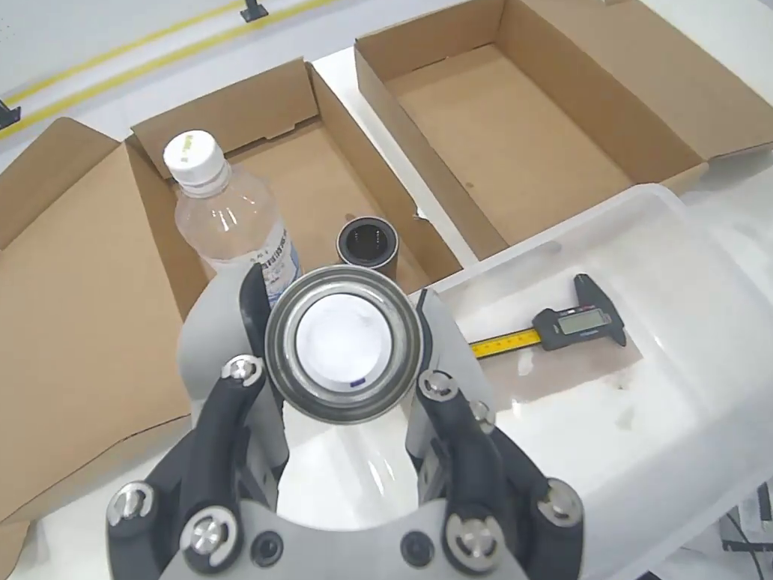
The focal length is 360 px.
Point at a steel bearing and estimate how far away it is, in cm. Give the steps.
Pixel: (280, 343)
Endpoints: (343, 264), (343, 424)
Apparent size = 424 − 264 = 160 px
Actual size ≈ 4.8 cm
Depth = focal length × actual size ÷ apparent size = 360 × 4.8 ÷ 160 = 10.8 cm
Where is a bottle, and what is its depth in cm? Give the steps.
Pixel: (231, 212)
Endpoints: (194, 249), (262, 181)
Apparent size = √((262 − 194)² + (249 − 181)²) = 96 px
Actual size ≈ 6.2 cm
Depth = focal length × actual size ÷ apparent size = 360 × 6.2 ÷ 96 = 23.2 cm
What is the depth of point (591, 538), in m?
0.254
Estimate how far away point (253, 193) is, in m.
0.229
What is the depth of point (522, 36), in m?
0.430
